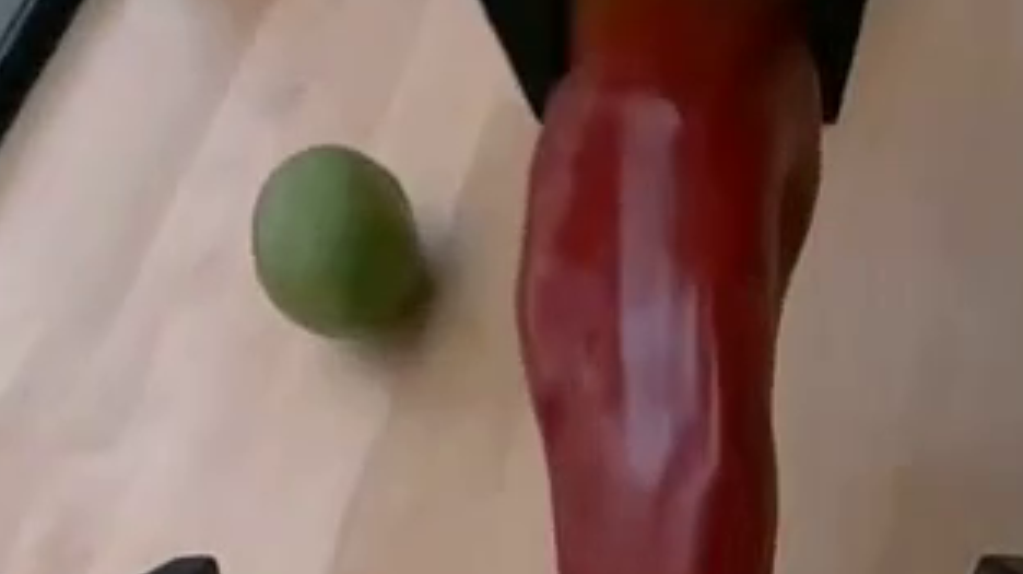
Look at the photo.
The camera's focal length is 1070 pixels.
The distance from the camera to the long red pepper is 11cm.
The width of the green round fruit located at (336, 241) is 4cm.
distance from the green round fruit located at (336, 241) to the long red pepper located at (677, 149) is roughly 18cm
